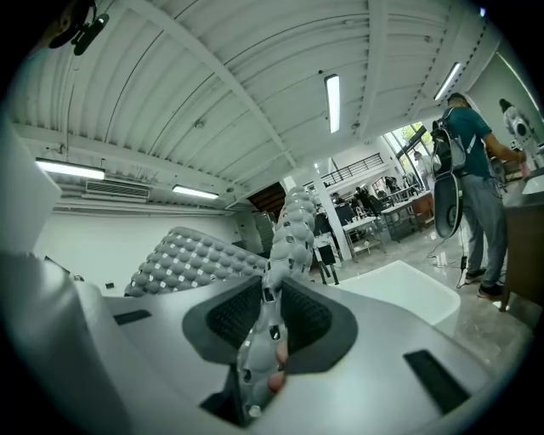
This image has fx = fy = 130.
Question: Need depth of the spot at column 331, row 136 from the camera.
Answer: About 2.611 m.

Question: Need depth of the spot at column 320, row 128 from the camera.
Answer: About 2.287 m.

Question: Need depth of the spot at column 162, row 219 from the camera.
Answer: About 2.685 m.

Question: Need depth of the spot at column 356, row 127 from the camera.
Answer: About 1.918 m.

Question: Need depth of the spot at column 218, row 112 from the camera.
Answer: About 1.364 m.

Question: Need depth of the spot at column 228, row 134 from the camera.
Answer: About 1.802 m.

